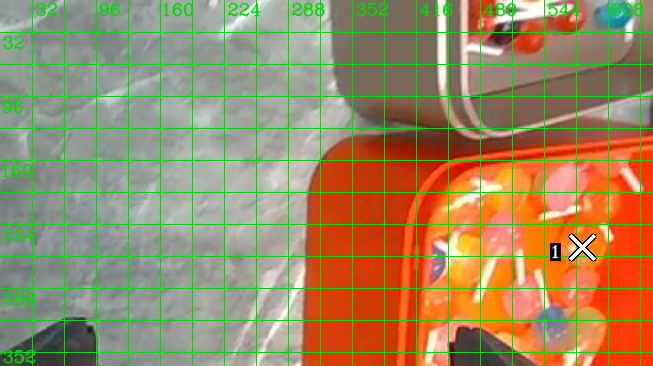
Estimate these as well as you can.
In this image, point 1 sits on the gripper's right.
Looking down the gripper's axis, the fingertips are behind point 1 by 16.2 centimeters.
